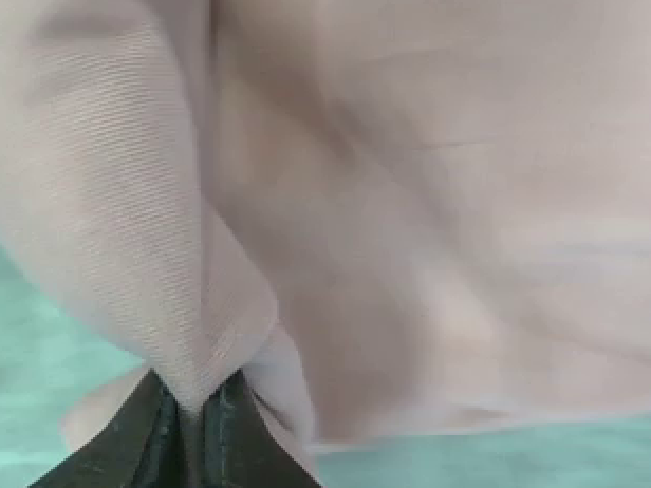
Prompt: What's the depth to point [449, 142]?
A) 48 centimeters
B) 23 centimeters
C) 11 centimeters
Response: B

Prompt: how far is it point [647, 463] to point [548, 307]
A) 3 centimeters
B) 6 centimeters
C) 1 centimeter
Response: B

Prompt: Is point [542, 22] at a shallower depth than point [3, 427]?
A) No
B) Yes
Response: B

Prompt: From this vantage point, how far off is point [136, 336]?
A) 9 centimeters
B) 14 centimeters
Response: B

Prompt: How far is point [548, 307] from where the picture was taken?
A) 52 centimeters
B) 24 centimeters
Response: B

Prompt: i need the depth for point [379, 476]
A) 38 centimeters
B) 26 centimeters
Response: B

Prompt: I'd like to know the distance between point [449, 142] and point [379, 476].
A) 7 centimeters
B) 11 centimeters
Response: B

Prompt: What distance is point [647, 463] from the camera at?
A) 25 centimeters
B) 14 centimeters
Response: A

